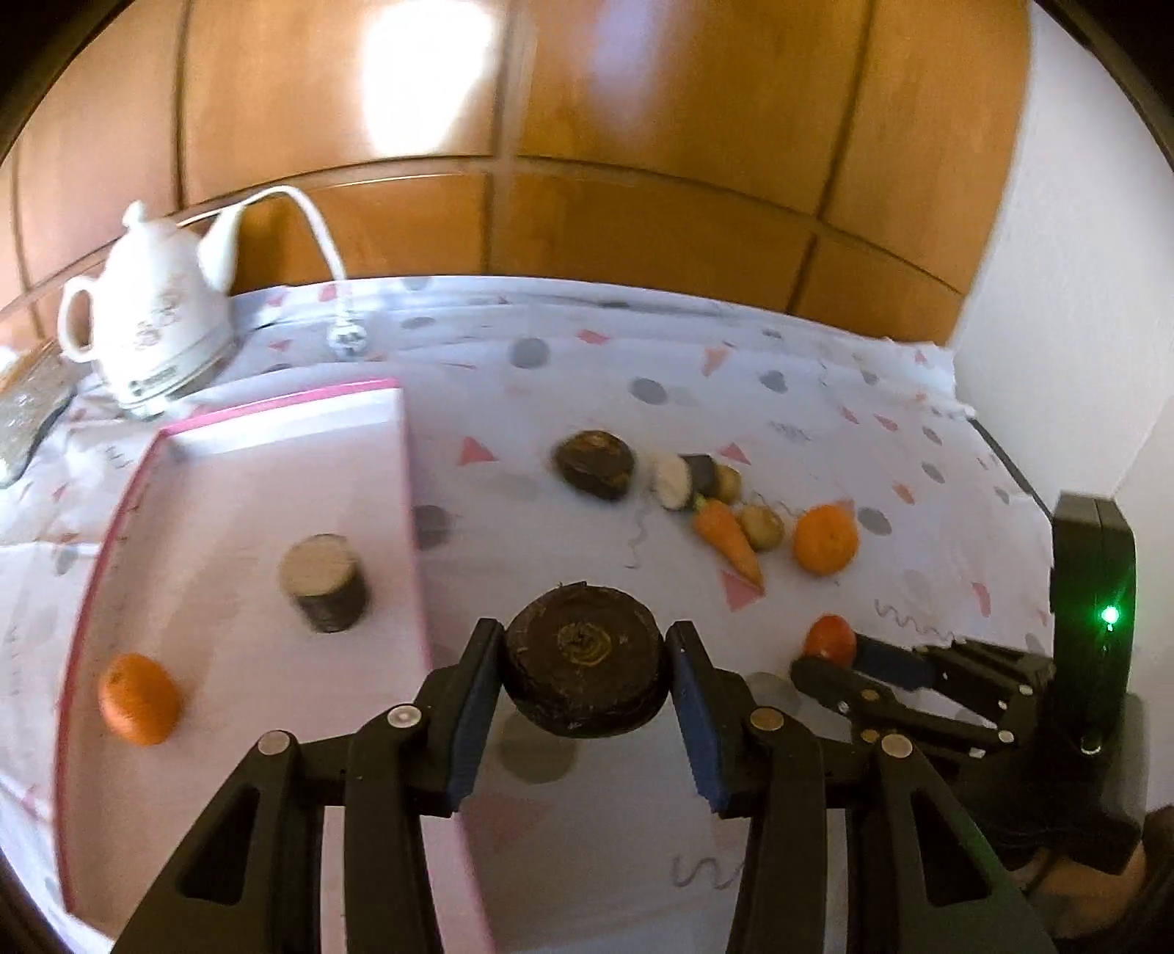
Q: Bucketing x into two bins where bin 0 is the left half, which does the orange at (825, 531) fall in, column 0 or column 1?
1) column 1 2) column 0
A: 1
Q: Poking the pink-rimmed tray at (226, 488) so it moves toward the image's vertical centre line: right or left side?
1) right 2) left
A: 2
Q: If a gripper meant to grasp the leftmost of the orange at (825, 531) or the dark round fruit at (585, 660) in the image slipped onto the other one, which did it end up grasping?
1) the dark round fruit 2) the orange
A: 2
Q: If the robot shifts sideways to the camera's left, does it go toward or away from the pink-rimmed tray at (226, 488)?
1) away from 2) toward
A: 2
